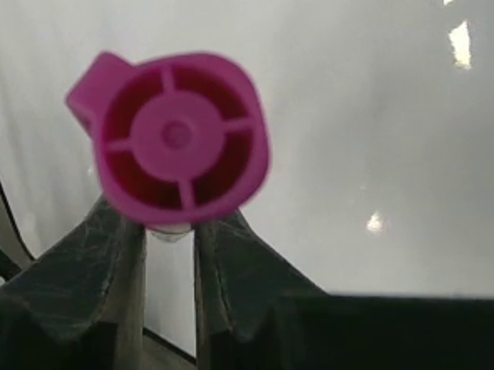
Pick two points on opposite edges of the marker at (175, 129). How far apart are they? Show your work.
True size ≈ 1.9 cm
Opposite edges: (96, 161), (259, 96)
Apparent size = √((259 − 96)² + (161 − 96)²) = 175 px
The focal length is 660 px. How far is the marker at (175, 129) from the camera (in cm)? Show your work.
Depth = focal length × true size / apparent size = 660 × 1.9 / 175 = 7.2 cm
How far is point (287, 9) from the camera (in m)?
0.214
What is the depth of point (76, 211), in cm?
40.0
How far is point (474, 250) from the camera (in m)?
0.201
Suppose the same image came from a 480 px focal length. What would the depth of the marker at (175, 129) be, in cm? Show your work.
Depth = focal length × true size / apparent size = 480 × 1.9 / 175 = 5.2 cm
